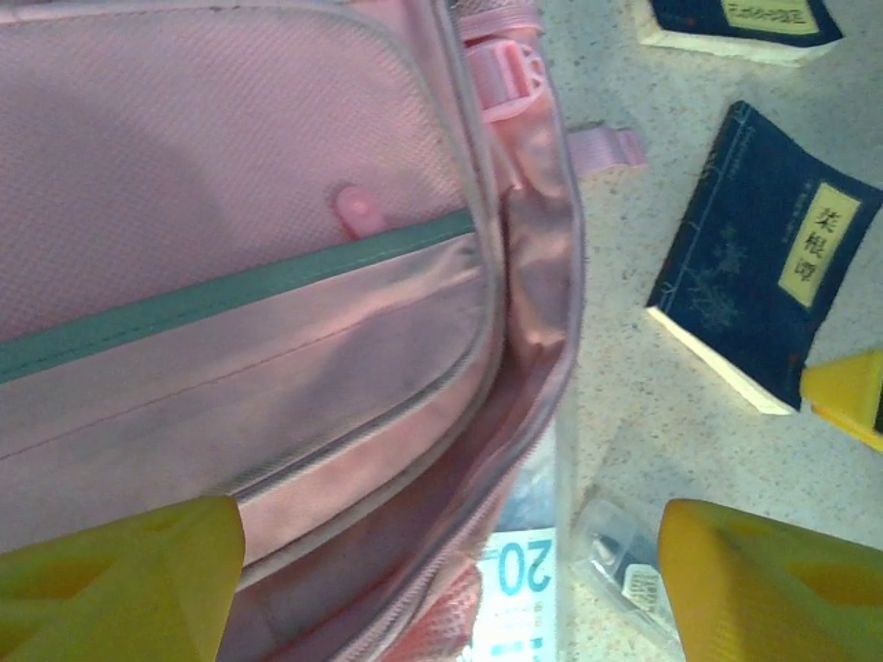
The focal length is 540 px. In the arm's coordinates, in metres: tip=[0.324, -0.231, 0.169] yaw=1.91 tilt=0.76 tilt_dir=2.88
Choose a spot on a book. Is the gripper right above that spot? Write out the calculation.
Book: at (774, 226)
Spot straight below the gripper: (322, 471)
Offset right in the image: about 0.332 m
Offset up in the image: about 0.146 m
Image right, in the arm's axes = (cos(yaw), sin(yaw)) = (cos(1.91), sin(1.91)) = (-0.333, 0.943)
Image up, in the arm's axes = (-sin(yaw), cos(yaw)) = (-0.943, -0.333)
Move = offset right * image right + offset up * image up = 0.332 * (-0.333, 0.943) + 0.146 * (-0.943, -0.333) = (-0.248, 0.264) m
New position = tip + move = (0.324, -0.231) + (-0.248, 0.264) = (0.076, 0.033) m
Distance to move = sqrt((-0.248)^2 + 0.264^2) = 0.362 m
Lined up (within 0.02 m)? 0.362 >= 0.02, so no
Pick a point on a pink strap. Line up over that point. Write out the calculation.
Pink strap: at (599, 148)
Spot straight below the gripper: (322, 471)
Offset right in the image: about 0.176 m
Offset up in the image: about 0.172 m
Image right, in the arm's axes = (cos(yaw), sin(yaw)) = (cos(1.91), sin(1.91)) = (-0.333, 0.943)
Image up, in the arm's axes = (-sin(yaw), cos(yaw)) = (-0.943, -0.333)
Move = offset right * image right + offset up * image up = 0.176 * (-0.333, 0.943) + 0.172 * (-0.943, -0.333) = (-0.221, 0.109) m
New position = tip + move = (0.324, -0.231) + (-0.221, 0.109) = (0.103, -0.122) m
Distance to move = sqrt((-0.221)^2 + 0.109^2) = 0.246 m
Lined up before moving (within 0.02 m)? 0.246 >= 0.02, so no
